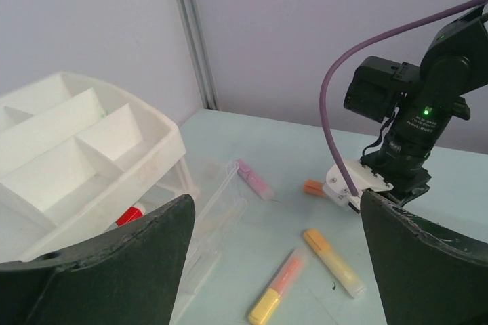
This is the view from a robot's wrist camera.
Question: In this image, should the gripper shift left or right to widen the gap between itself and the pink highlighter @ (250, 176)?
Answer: right

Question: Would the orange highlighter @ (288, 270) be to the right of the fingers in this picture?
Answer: yes

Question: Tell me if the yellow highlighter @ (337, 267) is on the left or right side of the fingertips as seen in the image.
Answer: right

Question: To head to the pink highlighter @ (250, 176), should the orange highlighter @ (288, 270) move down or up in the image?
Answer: up

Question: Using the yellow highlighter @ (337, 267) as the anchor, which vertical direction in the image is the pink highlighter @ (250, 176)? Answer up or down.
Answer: up

